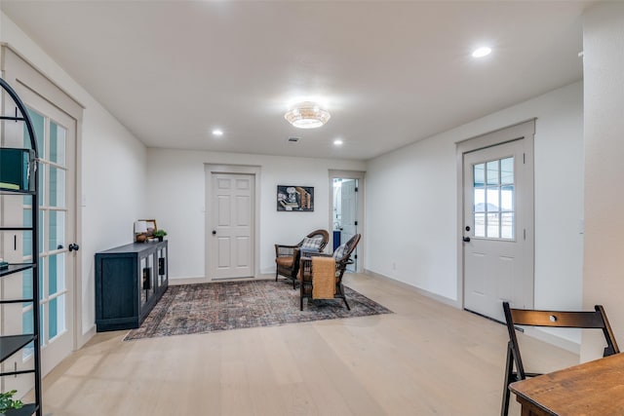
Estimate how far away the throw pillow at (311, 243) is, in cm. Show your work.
Opposite edges: (302, 241), (322, 242)
Physical size ≈ 34.8 cm
Size in the image = √((322 - 302)² + (242 - 241)²) = 20 px
Focal length ≈ 290 px
Distance from the camera = focal length · physical size / size in the image = 290 · 34.8 / 20 = 504.6 cm
